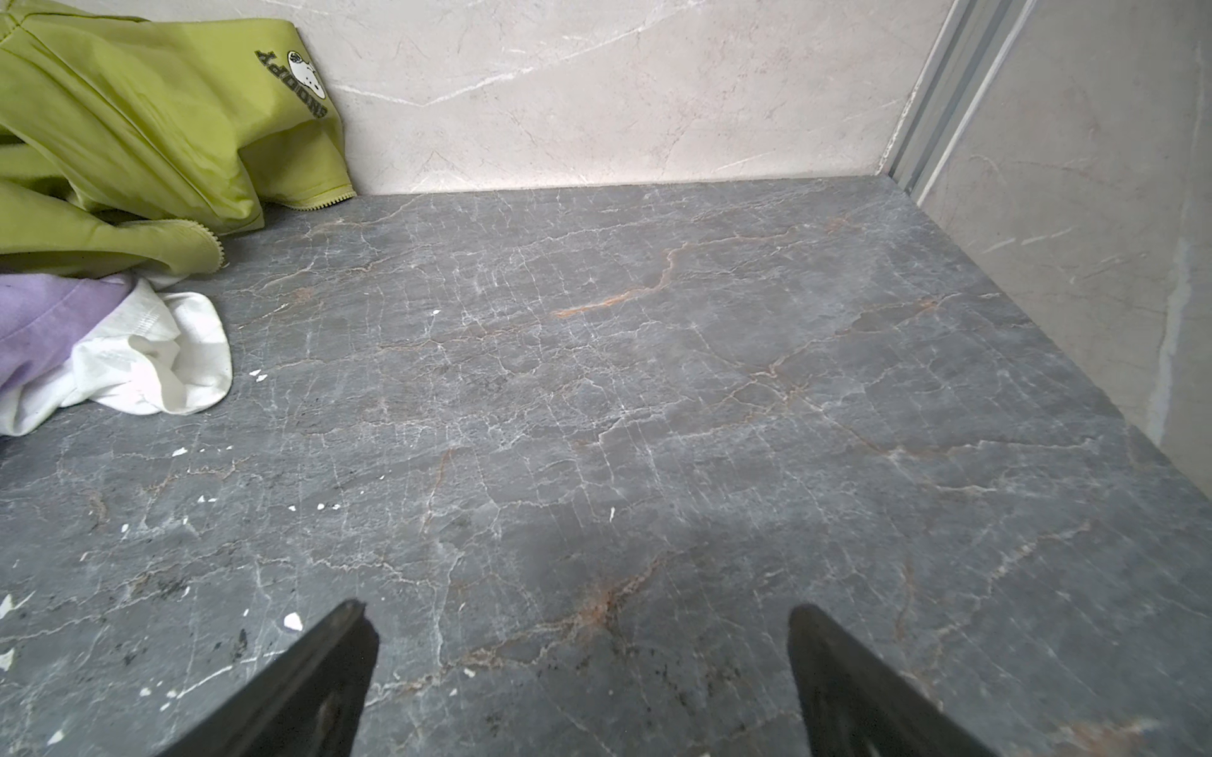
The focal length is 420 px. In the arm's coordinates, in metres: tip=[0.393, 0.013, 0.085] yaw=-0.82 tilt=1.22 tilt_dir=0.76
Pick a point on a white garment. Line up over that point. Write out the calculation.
White garment: pixel (149, 364)
Going straight down, the gripper lands at: (583, 689)
Error right in the picture ≈ -0.225 m
Error up in the picture ≈ 0.132 m
Picture right, in the arm's axes = (cos(yaw), sin(yaw)) = (cos(-0.82), sin(-0.82)) = (0.682, -0.731)
Picture up, in the arm's axes = (-sin(yaw), cos(yaw)) = (0.731, 0.682)
Move = error right * picture right + error up * picture up = -0.225 * (0.682, -0.731) + 0.132 * (0.731, 0.682) = (-0.057, 0.254) m
Goal = tip + move = (0.393, 0.013) + (-0.057, 0.254) = (0.336, 0.267) m
Distance to move = sqrt((-0.057)^2 + 0.254^2) = 0.260 m
Already lined up (within 0.02 m)? 0.260 >= 0.02, so no
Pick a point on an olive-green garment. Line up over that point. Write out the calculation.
Olive-green garment: pixel (161, 122)
Going straight down, the gripper lands at: (583, 689)
Error right in the picture ≈ -0.274 m
Error up in the picture ≈ 0.284 m
Picture right, in the arm's axes = (cos(yaw), sin(yaw)) = (cos(-0.82), sin(-0.82)) = (0.682, -0.731)
Picture up, in the arm's axes = (-sin(yaw), cos(yaw)) = (0.731, 0.682)
Move = error right * picture right + error up * picture up = -0.274 * (0.682, -0.731) + 0.284 * (0.731, 0.682) = (0.021, 0.394) m
Goal = tip + move = (0.393, 0.013) + (0.021, 0.394) = (0.414, 0.407) m
Distance to move = sqrt(0.021^2 + 0.394^2) = 0.395 m
Already lined up (within 0.02 m)? 0.395 >= 0.02, so no
